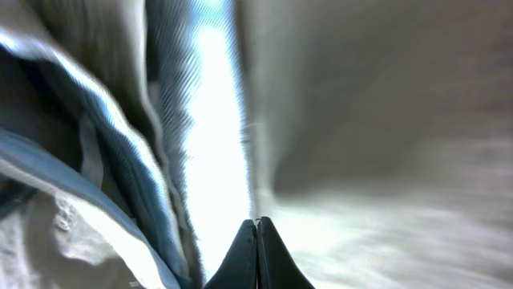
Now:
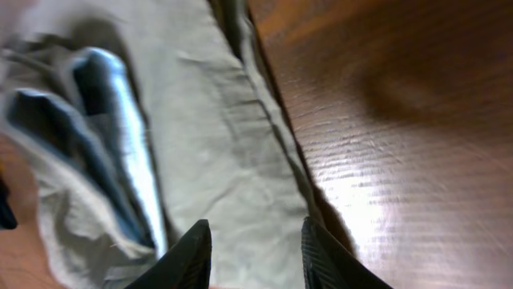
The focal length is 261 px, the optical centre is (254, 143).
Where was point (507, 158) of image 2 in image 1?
out of view
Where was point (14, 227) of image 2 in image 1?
out of view
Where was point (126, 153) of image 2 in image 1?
[188, 156]
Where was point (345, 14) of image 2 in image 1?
out of view
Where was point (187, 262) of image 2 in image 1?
on the gripper
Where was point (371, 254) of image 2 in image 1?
out of view
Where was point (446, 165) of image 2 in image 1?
out of view
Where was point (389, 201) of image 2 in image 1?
out of view
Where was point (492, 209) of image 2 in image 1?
out of view
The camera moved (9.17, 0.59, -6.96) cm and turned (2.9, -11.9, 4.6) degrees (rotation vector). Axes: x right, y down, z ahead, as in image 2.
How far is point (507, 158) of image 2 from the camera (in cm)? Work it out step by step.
Match in image 1: out of view, so can't triangulate
Depth by eye ≈ 10.1 cm
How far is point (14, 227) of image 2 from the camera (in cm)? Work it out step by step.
Match in image 1: out of view, so can't triangulate
Depth by eye ≈ 49.1 cm
